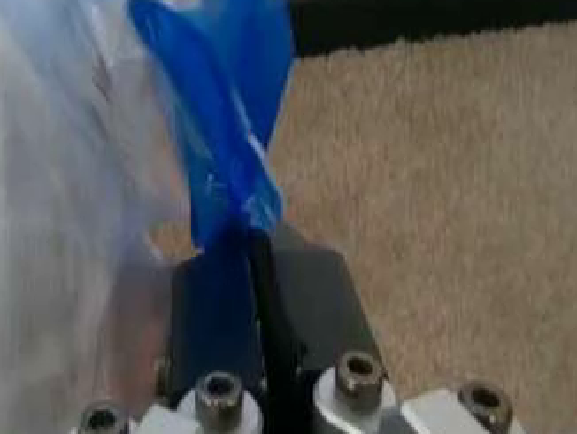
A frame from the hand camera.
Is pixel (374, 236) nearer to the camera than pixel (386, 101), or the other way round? Between pixel (386, 101) and pixel (374, 236), the one closer to the camera is pixel (374, 236).
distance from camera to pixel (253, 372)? The depth of pixel (253, 372) is 9.3 cm.
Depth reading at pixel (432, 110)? Seen from the camera, pixel (432, 110) lies at a depth of 48.1 cm.
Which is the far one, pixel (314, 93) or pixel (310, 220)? Between pixel (310, 220) and pixel (314, 93), the one that lies farther from the camera is pixel (314, 93).
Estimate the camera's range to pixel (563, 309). The scene depth at pixel (563, 309) is 39.1 cm.
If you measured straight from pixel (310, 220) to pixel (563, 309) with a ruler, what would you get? Pixel (310, 220) and pixel (563, 309) sit about 16.4 cm from each other.
